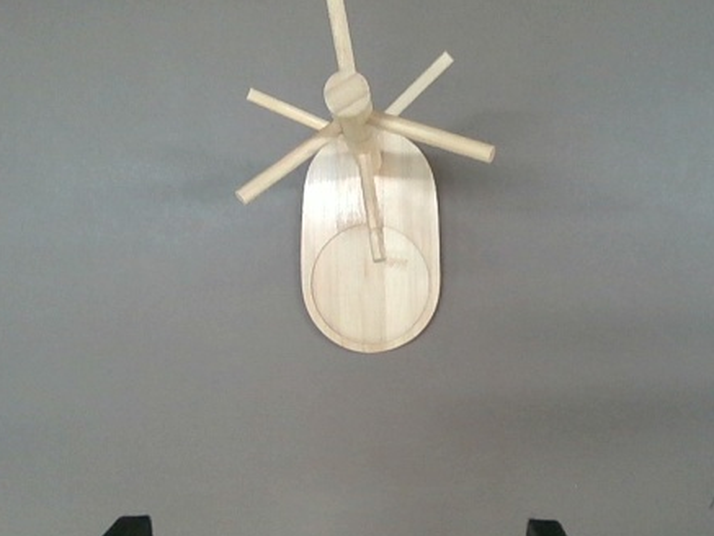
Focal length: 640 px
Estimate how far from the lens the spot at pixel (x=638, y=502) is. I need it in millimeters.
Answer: Maybe 632 mm.
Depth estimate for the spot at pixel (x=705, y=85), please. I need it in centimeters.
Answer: That's 61.5 cm.
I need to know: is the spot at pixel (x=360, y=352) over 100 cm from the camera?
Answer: no
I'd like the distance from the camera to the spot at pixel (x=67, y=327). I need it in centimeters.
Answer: 66.2 cm.
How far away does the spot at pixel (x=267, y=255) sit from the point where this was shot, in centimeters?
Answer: 64.7 cm.
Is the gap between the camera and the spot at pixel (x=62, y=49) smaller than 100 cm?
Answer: yes
